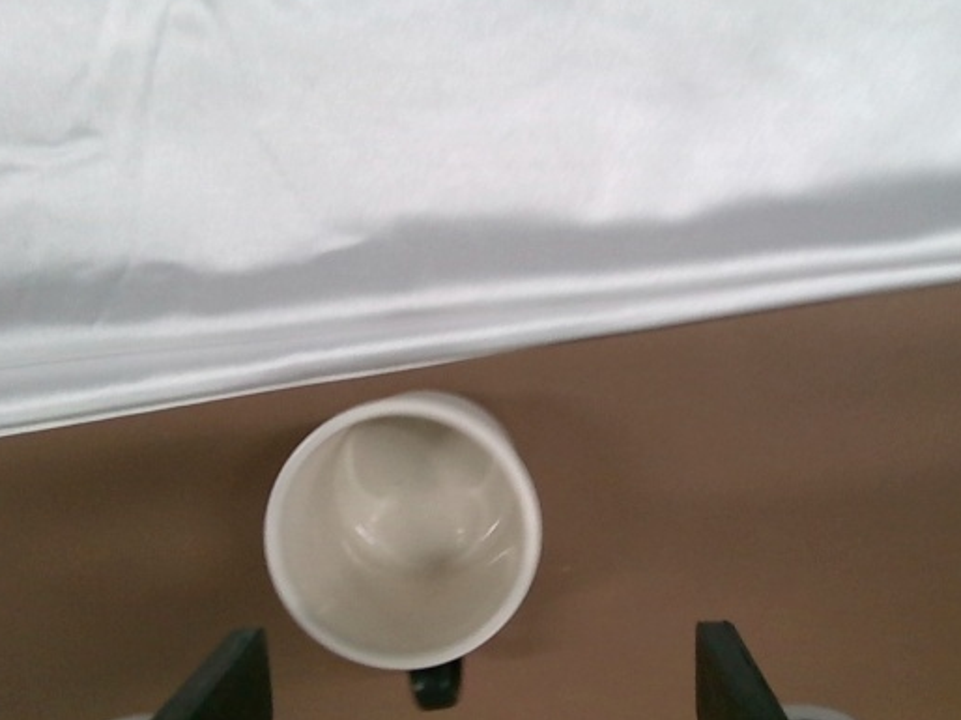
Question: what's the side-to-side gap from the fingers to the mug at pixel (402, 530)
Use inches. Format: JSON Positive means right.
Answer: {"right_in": -1.8}

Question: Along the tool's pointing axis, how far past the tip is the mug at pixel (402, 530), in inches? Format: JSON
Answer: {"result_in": 6.3}

